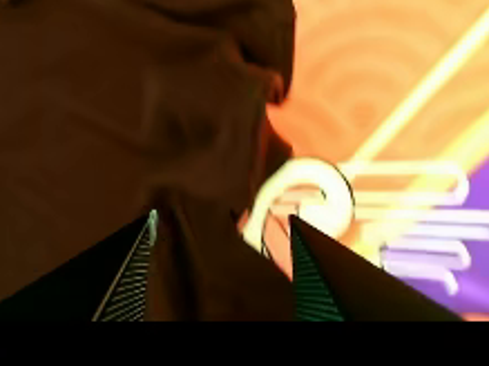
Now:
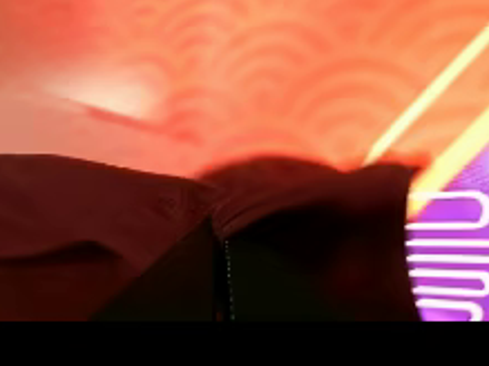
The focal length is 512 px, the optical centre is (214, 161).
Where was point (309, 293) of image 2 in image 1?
on the gripper
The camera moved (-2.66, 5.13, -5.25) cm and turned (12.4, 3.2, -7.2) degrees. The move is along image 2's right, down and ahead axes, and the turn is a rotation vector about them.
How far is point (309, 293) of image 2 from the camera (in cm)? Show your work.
In image 1: it moves with the camera, so can't triangulate
Depth ≈ 15.4 cm
